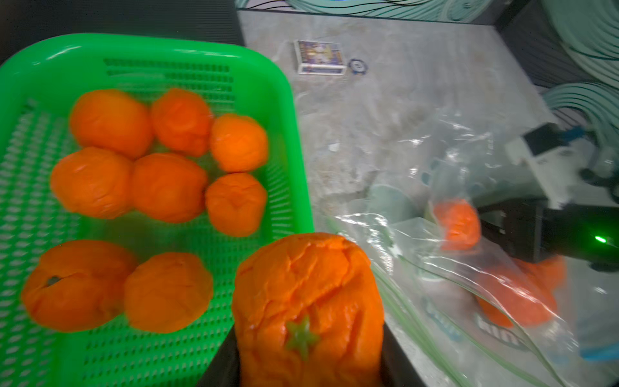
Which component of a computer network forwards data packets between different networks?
A router.
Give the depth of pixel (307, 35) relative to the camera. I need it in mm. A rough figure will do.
422 millimetres
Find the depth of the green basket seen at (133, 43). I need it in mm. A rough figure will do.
216 millimetres
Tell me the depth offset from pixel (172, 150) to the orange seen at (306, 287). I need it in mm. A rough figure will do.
-179 millimetres
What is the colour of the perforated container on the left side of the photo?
The perforated container is bright green.
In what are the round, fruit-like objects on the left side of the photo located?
They are located in a perforated plastic basket.
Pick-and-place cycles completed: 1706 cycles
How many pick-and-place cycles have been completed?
A total of 1706 cycles have been completed.
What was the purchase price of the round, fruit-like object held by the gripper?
The purchase price cannot be determined from the photo.
